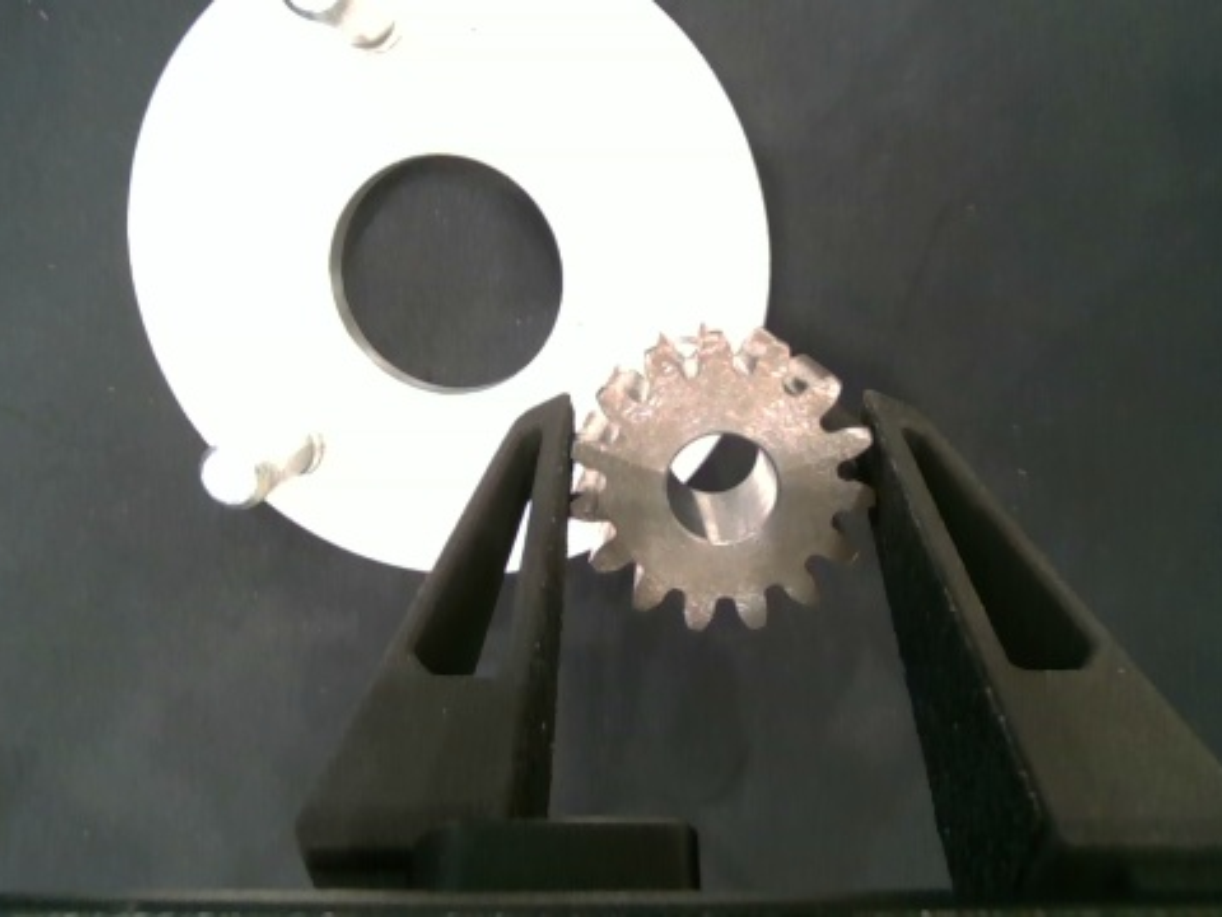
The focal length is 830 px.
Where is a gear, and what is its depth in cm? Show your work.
Location: (719, 546)
Endpoints: (723, 337), (723, 597)
Size in the image = 597 - 337 = 260 px
True size ~ 3.5 cm
Depth = focal length * true size / size in the image = 830 * 3.5 / 260 = 11.2 cm
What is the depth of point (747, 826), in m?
0.224
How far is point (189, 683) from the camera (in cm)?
21.8
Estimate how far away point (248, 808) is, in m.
0.229
